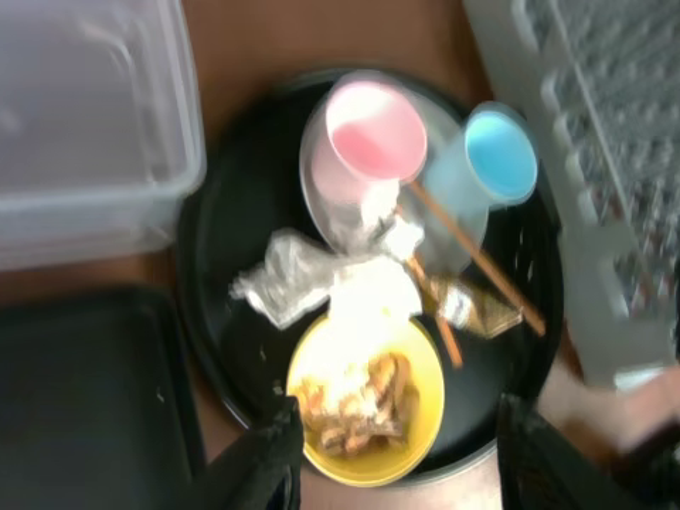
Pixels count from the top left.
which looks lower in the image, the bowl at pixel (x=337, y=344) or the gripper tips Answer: the gripper tips
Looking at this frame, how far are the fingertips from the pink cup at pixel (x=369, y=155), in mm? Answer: 281 millimeters
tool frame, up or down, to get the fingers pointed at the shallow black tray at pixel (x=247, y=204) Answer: down
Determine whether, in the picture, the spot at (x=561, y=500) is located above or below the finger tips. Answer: below
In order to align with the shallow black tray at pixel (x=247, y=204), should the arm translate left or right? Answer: left
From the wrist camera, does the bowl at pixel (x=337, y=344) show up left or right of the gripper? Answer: left
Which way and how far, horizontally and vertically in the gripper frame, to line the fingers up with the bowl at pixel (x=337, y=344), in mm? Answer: left by 50 millimeters; down by 147 millimeters
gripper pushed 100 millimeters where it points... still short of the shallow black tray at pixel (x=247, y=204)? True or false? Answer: true
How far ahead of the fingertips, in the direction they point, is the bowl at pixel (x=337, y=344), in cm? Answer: 21.9 centimeters
